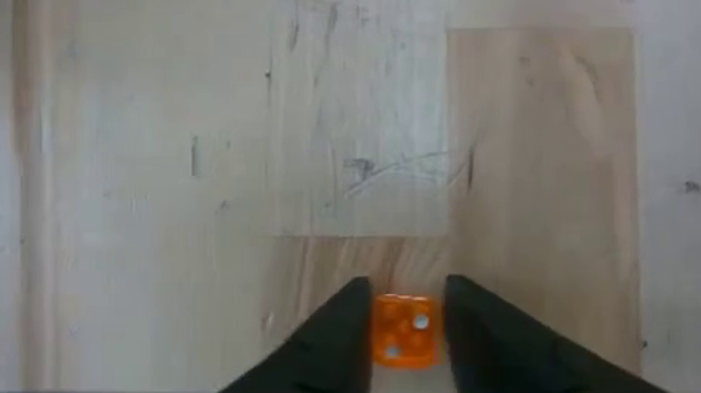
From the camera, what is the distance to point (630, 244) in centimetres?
10.3

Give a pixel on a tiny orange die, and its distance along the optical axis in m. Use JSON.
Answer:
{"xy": [404, 331], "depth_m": 0.102}

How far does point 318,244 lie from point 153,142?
4.4 centimetres

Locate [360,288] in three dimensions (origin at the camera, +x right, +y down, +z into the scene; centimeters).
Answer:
(0.2, 1.9, 9.7)

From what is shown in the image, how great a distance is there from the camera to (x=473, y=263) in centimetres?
10.4

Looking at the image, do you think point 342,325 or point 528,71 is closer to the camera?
point 342,325

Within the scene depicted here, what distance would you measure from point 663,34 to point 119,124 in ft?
0.406

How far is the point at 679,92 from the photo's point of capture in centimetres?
10.3

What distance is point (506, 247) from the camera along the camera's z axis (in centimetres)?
10.4

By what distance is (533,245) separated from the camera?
0.104 metres

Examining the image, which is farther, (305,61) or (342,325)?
(305,61)

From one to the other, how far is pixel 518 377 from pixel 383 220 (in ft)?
0.156

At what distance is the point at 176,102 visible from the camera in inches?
4.33

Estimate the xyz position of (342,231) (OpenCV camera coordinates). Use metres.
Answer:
(-0.002, 0.008, 0.107)

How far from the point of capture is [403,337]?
102 millimetres

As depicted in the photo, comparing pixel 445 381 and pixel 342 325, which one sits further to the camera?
pixel 445 381

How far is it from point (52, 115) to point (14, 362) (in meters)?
0.057

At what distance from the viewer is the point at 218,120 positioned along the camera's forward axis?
0.109 metres
